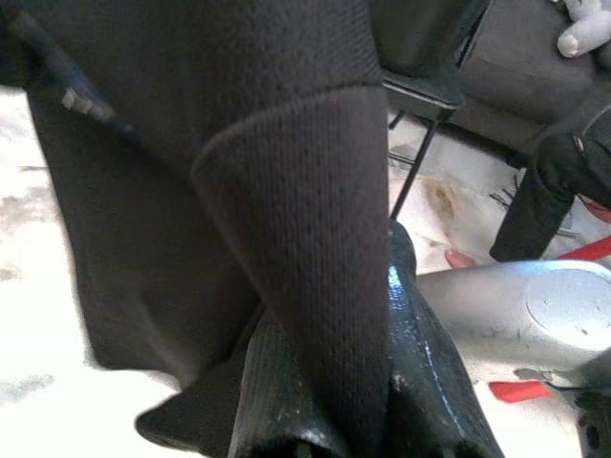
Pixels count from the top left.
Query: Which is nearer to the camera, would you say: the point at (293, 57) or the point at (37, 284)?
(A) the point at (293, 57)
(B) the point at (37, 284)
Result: A
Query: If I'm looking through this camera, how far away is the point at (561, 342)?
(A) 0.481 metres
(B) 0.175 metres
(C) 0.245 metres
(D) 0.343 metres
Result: C
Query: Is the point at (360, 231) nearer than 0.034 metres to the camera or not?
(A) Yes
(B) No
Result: B
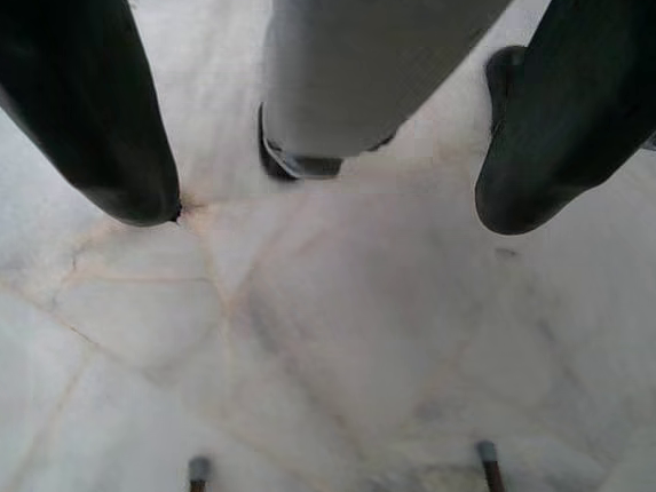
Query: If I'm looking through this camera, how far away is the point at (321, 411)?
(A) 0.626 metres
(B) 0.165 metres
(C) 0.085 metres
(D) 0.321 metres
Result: A
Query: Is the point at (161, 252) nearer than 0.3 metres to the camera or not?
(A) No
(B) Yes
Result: A
